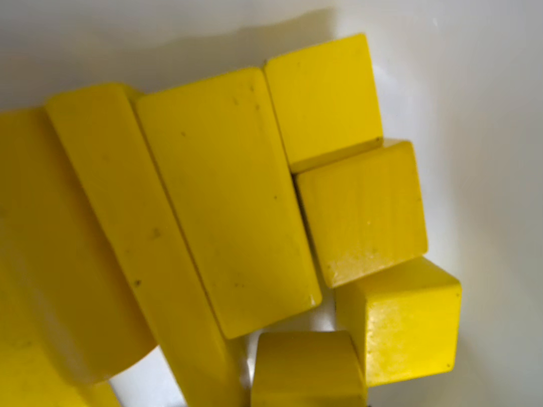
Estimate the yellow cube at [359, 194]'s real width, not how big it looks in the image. The breadth of the yellow cube at [359, 194] is about 0.030 metres.
